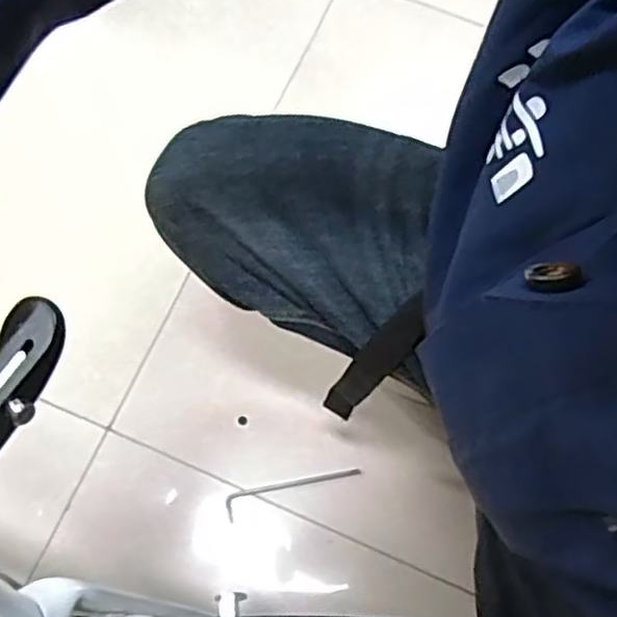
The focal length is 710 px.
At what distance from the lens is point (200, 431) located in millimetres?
891

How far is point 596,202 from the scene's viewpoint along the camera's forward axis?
25.7 centimetres

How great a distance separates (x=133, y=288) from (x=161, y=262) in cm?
5.3

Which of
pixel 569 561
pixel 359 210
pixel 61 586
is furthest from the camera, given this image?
pixel 359 210

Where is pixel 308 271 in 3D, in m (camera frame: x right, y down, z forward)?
(-0.001, -0.029, 0.599)

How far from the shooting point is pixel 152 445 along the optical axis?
2.881 feet

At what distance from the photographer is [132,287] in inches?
37.66

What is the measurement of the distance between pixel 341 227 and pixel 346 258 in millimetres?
25

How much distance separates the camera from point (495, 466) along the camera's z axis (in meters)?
0.316

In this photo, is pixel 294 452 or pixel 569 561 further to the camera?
pixel 294 452

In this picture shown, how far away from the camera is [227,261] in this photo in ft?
2.033

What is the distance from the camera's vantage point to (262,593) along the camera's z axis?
2.632 feet

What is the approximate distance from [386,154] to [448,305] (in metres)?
0.283

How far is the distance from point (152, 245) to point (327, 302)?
436mm

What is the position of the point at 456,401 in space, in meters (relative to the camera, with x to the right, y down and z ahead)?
(0.072, 0.046, 0.348)

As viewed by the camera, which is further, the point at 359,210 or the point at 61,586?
the point at 359,210

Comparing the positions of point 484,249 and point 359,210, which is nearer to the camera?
point 484,249

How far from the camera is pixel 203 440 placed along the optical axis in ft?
2.906

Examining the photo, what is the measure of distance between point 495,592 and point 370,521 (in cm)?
37.1

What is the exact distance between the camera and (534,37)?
276mm

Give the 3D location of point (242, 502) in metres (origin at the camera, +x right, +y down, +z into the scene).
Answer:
(-0.081, 0.240, 0.852)

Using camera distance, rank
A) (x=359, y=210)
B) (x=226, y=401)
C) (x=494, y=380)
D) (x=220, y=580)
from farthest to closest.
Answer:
(x=226, y=401)
(x=220, y=580)
(x=359, y=210)
(x=494, y=380)

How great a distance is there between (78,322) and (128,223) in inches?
6.01
